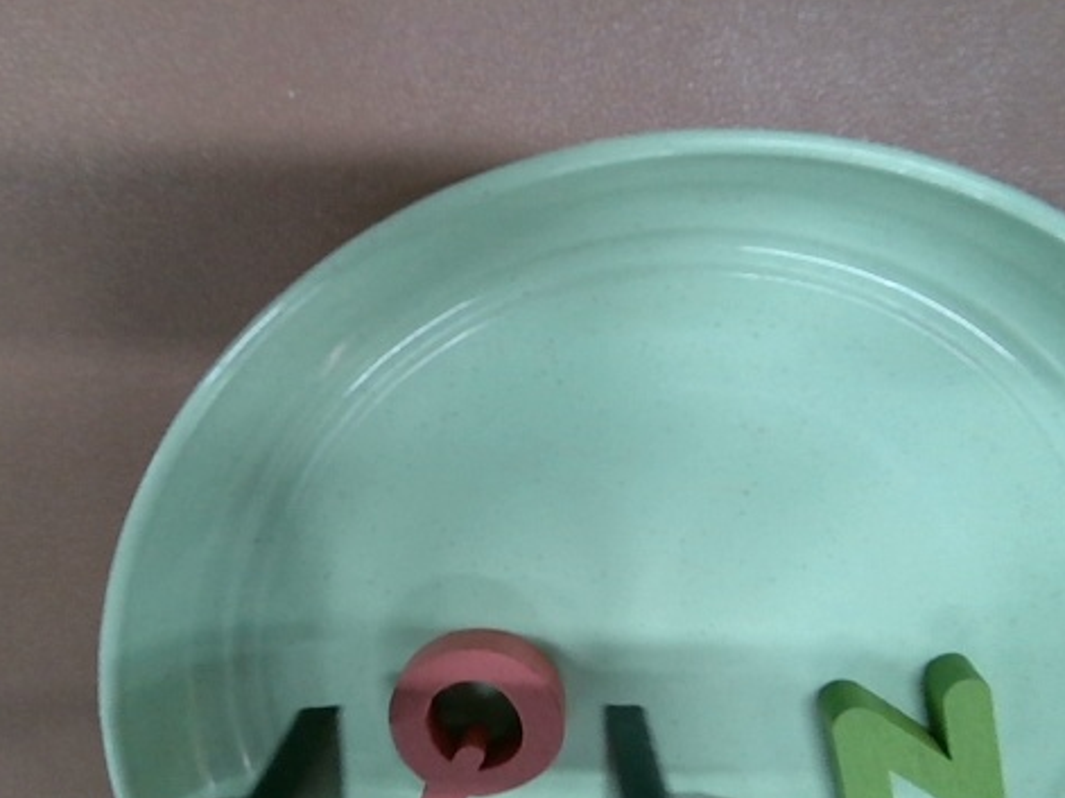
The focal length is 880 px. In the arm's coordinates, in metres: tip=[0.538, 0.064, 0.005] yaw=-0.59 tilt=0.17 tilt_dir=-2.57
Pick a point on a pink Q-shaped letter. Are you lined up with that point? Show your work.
Pink Q-shaped letter: pixel (464, 760)
Where the gripper would land: (469, 749)
Error right in the picture: about -0.001 m
Error up in the picture: about -0.002 m
Picture right, in the arm's axes = (cos(yaw), sin(yaw)) = (cos(-0.59), sin(-0.59)) = (0.831, -0.556)
Picture up, in the arm's axes = (-sin(yaw), cos(yaw)) = (0.556, 0.831)
Move = error right * picture right + error up * picture up = -0.001 * (0.831, -0.556) + (-0.002) * (0.556, 0.831) = (-0.002, -0.001) m
New position = tip + move = (0.538, 0.064) + (-0.002, -0.001) = (0.536, 0.063) m
Distance to move = sqrt((-0.002)^2 + (-0.001)^2) = 0.002 m
Lined up (within 0.02 m)? 0.002 < 0.02, so yes
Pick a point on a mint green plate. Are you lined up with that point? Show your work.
Mint green plate: pixel (740, 417)
Where the gripper would land: (469, 749)
Error right in the picture: about 0.048 m
Error up in the picture: about 0.063 m
Picture right, in the arm's axes = (cos(yaw), sin(yaw)) = (cos(-0.59), sin(-0.59)) = (0.831, -0.556)
Picture up, in the arm's axes = (-sin(yaw), cos(yaw)) = (0.556, 0.831)
Move = error right * picture right + error up * picture up = 0.048 * (0.831, -0.556) + 0.063 * (0.556, 0.831) = (0.075, 0.026) m
New position = tip + move = (0.538, 0.064) + (0.075, 0.026) = (0.613, 0.090) m
Distance to move = sqrt(0.075^2 + 0.026^2) = 0.079 m
Lined up (within 0.02 m)? 0.079 >= 0.02, so no
